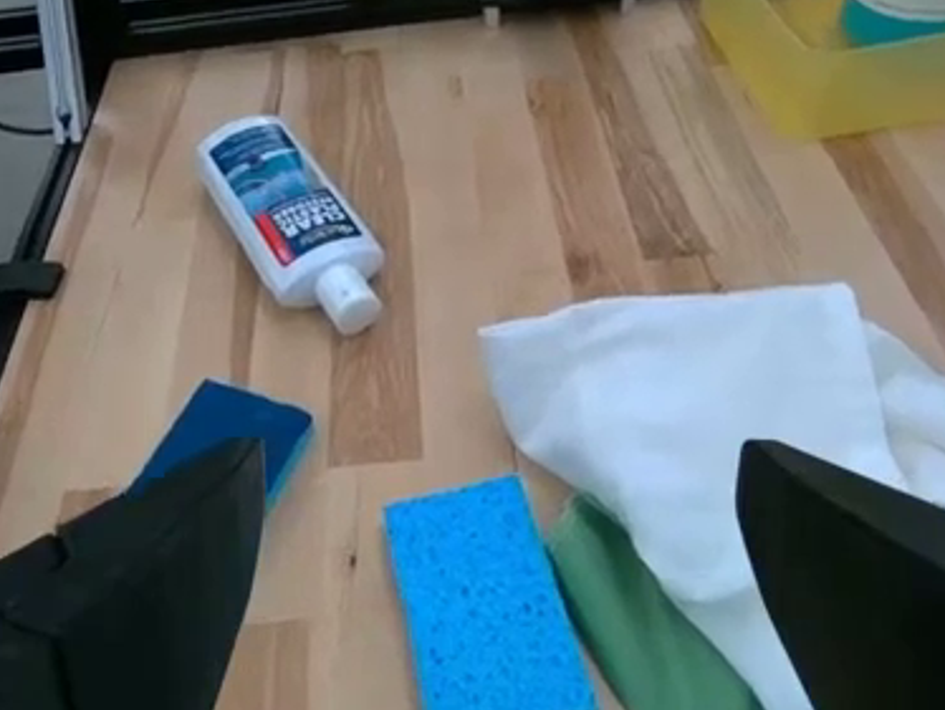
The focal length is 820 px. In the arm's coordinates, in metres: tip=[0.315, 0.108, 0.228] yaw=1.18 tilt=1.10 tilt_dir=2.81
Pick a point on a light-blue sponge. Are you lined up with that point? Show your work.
Light-blue sponge: pixel (504, 680)
Spot straight below the gripper: below the image
Offset right in the image: about -0.006 m
Offset up in the image: about 0.052 m
Image right, in the arm's axes = (cos(yaw), sin(yaw)) = (cos(1.18), sin(1.18)) = (0.381, 0.925)
Image up, in the arm's axes = (-sin(yaw), cos(yaw)) = (-0.925, 0.381)
Move = offset right * image right + offset up * image up = -0.006 * (0.381, 0.925) + 0.052 * (-0.925, 0.381) = (-0.050, 0.014) m
New position = tip + move = (0.315, 0.108) + (-0.050, 0.014) = (0.265, 0.122) m
Distance to move = sqrt((-0.050)^2 + 0.014^2) = 0.052 m
Lined up (within 0.02 m)? 0.052 >= 0.02, so no
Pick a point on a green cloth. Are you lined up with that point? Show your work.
Green cloth: pixel (688, 701)
Spot straight below the gripper: below the image
Offset right in the image: about 0.063 m
Offset up in the image: about 0.047 m
Image right, in the arm's axes = (cos(yaw), sin(yaw)) = (cos(1.18), sin(1.18)) = (0.381, 0.925)
Image up, in the arm's axes = (-sin(yaw), cos(yaw)) = (-0.925, 0.381)
Move = offset right * image right + offset up * image up = 0.063 * (0.381, 0.925) + 0.047 * (-0.925, 0.381) = (-0.019, 0.076) m
New position = tip + move = (0.315, 0.108) + (-0.019, 0.076) = (0.296, 0.184) m
Distance to move = sqrt((-0.019)^2 + 0.076^2) = 0.078 m
Lined up (within 0.02 m)? 0.078 >= 0.02, so no
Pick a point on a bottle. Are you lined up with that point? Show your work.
Bottle: pixel (312, 248)
Spot straight below the gripper: below the image
Offset right in the image: about -0.097 m
Offset up in the image: about 0.278 m
Image right, in the arm's axes = (cos(yaw), sin(yaw)) = (cos(1.18), sin(1.18)) = (0.381, 0.925)
Image up, in the arm's axes = (-sin(yaw), cos(yaw)) = (-0.925, 0.381)
Move = offset right * image right + offset up * image up = -0.097 * (0.381, 0.925) + 0.278 * (-0.925, 0.381) = (-0.294, 0.016) m
New position = tip + move = (0.315, 0.108) + (-0.294, 0.016) = (0.021, 0.124) m
Distance to move = sqrt((-0.294)^2 + 0.016^2) = 0.294 m
Lined up (within 0.02 m)? 0.294 >= 0.02, so no
